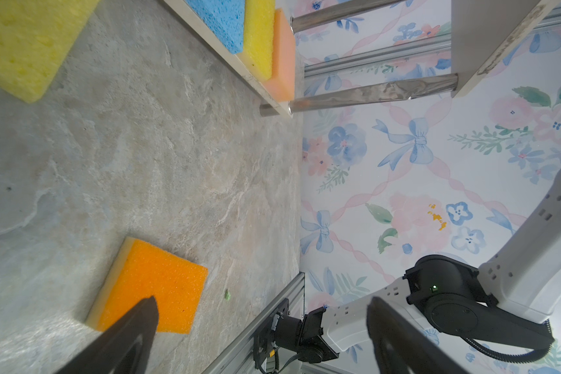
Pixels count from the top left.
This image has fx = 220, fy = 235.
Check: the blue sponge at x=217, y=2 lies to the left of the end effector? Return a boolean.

True

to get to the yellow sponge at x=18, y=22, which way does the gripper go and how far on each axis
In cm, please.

14.6 centimeters left, then 11.0 centimeters up, then 10.0 centimeters forward.

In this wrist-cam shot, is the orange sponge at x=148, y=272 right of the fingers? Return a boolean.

False

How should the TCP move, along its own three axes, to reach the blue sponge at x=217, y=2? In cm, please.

3.8 centimeters left, then 13.8 centimeters up, then 19.5 centimeters forward.

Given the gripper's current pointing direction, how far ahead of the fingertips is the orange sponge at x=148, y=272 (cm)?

9.3 centimeters.

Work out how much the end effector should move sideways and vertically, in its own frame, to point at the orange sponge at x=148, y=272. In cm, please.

10.8 centimeters left, then 7.9 centimeters down.

